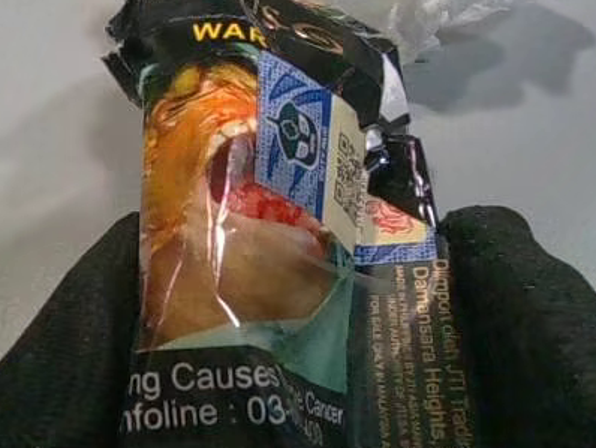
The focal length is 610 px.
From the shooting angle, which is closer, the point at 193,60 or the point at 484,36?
the point at 193,60

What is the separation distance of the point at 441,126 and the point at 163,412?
0.095 m

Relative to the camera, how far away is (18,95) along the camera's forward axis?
14.3 centimetres

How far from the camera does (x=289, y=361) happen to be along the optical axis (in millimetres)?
69

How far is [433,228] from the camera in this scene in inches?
3.80

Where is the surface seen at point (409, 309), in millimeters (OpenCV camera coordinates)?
(15, 12, 87)

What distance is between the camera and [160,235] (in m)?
0.072

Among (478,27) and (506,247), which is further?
(478,27)

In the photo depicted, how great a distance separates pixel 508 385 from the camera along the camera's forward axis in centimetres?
7.5

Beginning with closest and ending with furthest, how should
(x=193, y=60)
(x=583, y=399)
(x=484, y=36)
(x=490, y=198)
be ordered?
1. (x=583, y=399)
2. (x=193, y=60)
3. (x=490, y=198)
4. (x=484, y=36)

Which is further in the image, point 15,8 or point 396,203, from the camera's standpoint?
point 15,8

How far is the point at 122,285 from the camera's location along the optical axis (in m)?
0.080

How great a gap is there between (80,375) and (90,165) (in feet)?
0.238

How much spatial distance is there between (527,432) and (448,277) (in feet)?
0.087

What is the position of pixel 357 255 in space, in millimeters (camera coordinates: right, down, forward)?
(8, 5, 90)

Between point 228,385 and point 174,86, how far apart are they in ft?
0.139

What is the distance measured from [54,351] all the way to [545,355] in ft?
0.177

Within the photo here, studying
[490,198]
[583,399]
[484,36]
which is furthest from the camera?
[484,36]

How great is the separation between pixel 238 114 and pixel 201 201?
0.046 feet

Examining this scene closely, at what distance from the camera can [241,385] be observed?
0.207ft

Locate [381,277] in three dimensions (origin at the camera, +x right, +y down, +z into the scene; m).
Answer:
(0.012, 0.008, 0.090)

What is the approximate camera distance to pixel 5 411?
0.061 metres

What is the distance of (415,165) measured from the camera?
103 mm
